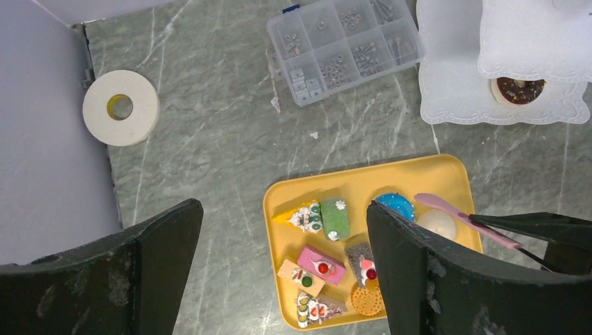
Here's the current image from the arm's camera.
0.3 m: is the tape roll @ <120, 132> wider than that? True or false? false
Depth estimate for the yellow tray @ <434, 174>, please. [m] The picture puts the yellow tray @ <434, 174> at a depth of 0.457 m.
